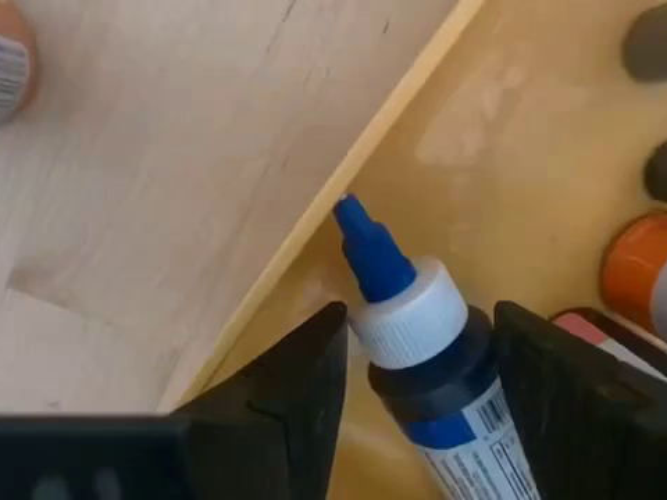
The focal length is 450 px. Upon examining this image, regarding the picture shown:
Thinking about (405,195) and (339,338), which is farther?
(405,195)

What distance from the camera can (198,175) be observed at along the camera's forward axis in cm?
11.8

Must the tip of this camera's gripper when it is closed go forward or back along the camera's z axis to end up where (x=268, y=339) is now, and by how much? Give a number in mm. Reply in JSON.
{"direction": "forward", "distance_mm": 20}

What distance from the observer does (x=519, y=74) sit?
11.7cm

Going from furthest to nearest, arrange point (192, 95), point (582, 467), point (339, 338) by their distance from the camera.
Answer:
point (192, 95), point (339, 338), point (582, 467)

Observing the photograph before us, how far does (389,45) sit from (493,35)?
0.03 metres

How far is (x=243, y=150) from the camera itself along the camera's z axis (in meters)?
0.12

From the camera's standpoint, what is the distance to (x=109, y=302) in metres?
0.12

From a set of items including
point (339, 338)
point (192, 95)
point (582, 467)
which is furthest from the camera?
point (192, 95)

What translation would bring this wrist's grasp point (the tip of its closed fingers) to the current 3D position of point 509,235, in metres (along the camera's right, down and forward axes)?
(0.031, -0.023, 0.020)

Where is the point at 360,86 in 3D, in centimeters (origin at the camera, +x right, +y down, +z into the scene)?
(0.7, -4.2, 11.6)

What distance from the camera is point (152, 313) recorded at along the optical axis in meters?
0.12

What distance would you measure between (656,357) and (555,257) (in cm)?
3.7

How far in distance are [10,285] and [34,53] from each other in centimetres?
5.6

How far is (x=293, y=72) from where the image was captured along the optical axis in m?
0.11

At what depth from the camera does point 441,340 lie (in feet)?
0.30

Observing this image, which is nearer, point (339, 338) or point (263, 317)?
point (339, 338)

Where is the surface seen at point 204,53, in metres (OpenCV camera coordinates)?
(-0.031, -0.047, 0.111)

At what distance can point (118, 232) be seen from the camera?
119 mm

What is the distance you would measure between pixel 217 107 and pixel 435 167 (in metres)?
0.06

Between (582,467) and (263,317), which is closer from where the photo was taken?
(582,467)

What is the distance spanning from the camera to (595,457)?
64 mm

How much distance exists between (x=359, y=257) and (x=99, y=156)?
0.07 m

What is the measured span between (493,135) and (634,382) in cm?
7.6

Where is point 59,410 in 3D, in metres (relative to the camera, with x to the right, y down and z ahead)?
(-0.074, 0.043, 0.128)

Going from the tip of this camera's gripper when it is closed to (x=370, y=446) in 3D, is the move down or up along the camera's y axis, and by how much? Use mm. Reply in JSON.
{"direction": "down", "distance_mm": 42}

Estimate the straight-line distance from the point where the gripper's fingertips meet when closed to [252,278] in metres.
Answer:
0.05
